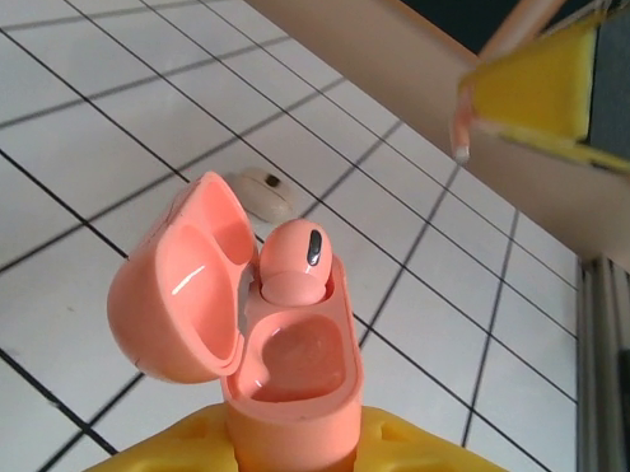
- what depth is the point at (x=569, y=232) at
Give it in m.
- 0.760 meters
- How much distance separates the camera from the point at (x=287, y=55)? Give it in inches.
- 26.7 inches
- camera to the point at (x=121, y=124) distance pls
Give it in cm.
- 41.4 centimeters
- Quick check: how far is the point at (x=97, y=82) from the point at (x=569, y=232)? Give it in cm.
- 66.3 centimeters
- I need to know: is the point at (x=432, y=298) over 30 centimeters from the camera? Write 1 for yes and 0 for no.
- 1
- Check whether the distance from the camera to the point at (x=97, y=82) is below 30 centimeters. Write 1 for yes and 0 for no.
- 0
